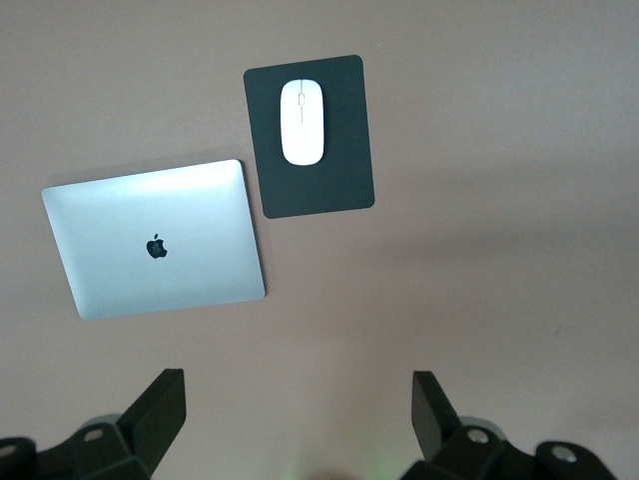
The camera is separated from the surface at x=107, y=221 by fifty-eight centimetres.
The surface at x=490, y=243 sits fifty-eight centimetres from the camera.
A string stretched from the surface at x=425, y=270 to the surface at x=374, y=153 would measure nineteen centimetres.
